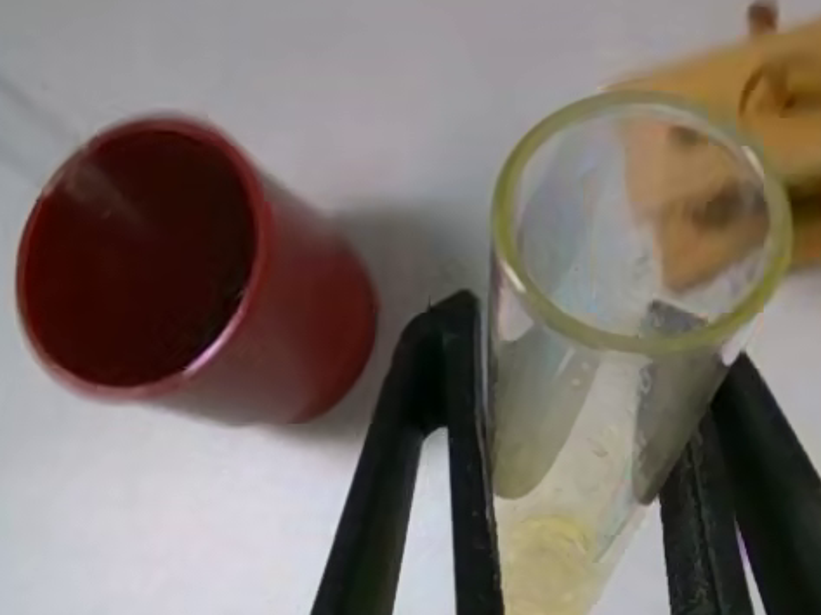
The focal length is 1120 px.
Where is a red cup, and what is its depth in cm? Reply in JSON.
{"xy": [197, 301], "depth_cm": 38.9}
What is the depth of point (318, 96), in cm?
41.1
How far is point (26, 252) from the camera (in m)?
0.320
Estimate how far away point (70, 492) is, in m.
0.411
